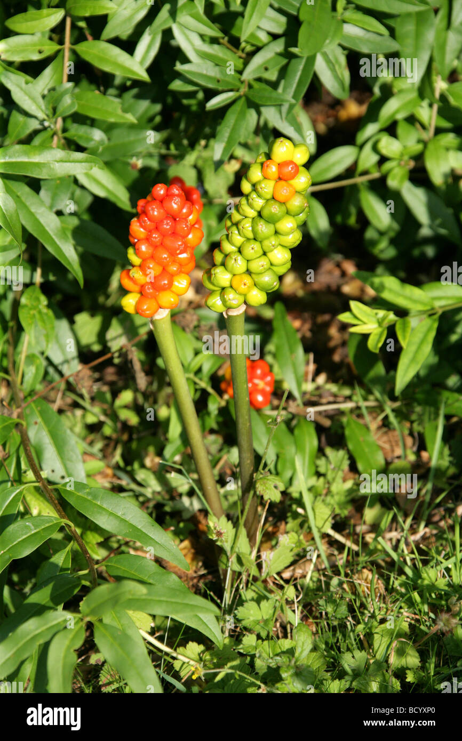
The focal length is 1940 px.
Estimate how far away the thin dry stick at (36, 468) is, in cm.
68.2
